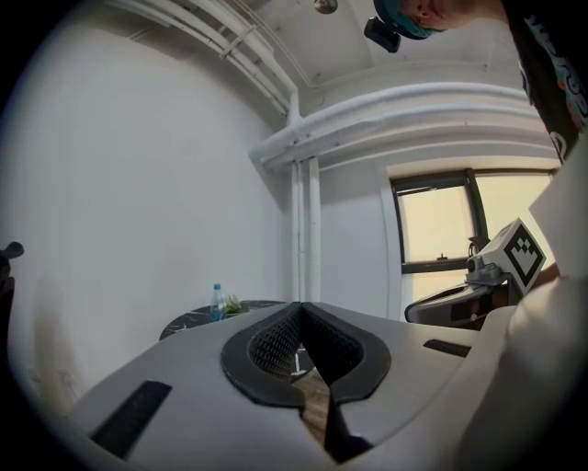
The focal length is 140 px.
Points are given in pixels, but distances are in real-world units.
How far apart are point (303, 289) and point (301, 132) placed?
124.4 cm

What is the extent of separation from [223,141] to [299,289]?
1.40 meters

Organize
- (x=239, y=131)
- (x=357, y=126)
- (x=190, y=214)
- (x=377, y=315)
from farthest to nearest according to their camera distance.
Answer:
(x=239, y=131)
(x=377, y=315)
(x=357, y=126)
(x=190, y=214)

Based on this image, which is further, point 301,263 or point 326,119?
point 301,263

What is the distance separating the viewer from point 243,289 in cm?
102.8

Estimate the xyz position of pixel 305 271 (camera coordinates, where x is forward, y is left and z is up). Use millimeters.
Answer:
(1122, -77, -308)

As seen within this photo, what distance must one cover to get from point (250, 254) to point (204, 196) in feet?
1.90

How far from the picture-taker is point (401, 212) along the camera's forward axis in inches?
46.93

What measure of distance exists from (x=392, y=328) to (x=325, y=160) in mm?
1562

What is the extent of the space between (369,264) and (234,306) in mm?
1030

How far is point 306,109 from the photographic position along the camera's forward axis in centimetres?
125.2

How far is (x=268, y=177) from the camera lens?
141.5 centimetres

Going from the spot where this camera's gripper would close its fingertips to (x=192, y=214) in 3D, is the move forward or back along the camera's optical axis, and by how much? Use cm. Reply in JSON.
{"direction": "forward", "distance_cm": 64.7}

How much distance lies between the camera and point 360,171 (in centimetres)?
114.7

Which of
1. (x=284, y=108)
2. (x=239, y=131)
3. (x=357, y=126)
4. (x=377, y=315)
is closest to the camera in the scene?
(x=357, y=126)

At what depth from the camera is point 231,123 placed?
1.00 metres

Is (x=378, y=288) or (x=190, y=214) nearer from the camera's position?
(x=190, y=214)

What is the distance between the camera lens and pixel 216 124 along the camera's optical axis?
2.869 feet

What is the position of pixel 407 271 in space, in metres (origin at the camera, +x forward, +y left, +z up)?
(1.087, -1.055, -0.353)

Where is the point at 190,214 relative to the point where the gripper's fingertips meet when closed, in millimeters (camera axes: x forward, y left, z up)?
(636, 671, 178)

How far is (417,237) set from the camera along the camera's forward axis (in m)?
1.09

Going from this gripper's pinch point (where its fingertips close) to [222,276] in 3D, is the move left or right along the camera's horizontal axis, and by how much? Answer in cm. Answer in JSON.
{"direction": "left", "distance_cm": 53.2}

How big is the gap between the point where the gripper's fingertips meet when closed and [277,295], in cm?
135.9

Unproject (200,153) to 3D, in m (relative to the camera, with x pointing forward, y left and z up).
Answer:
(0.790, 0.679, 0.580)

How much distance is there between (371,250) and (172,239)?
137.9cm

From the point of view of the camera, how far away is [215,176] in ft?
2.96
